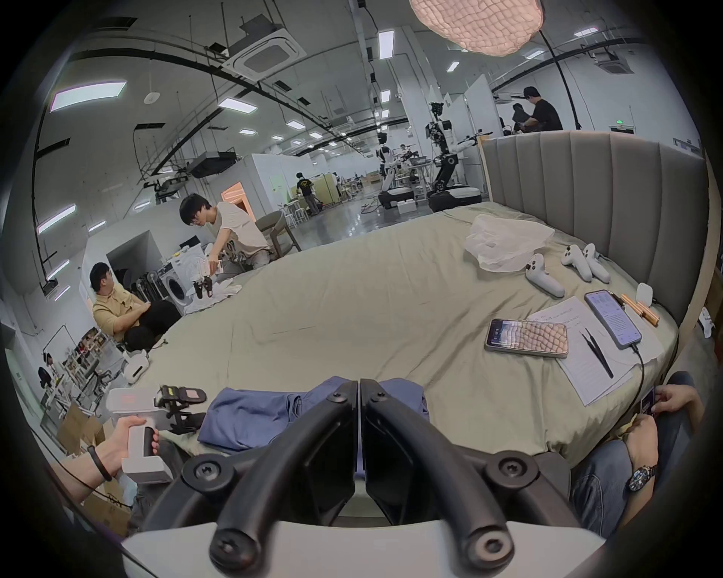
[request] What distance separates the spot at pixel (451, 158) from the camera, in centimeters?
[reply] 220.7 centimeters
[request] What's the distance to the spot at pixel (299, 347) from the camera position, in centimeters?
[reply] 48.2 centimeters
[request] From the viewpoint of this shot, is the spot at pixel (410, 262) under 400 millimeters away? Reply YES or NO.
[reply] NO
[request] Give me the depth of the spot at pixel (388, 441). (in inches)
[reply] 2.6 inches
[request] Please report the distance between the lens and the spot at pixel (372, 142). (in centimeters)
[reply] 625.8 centimeters
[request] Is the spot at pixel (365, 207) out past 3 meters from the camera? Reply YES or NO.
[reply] YES
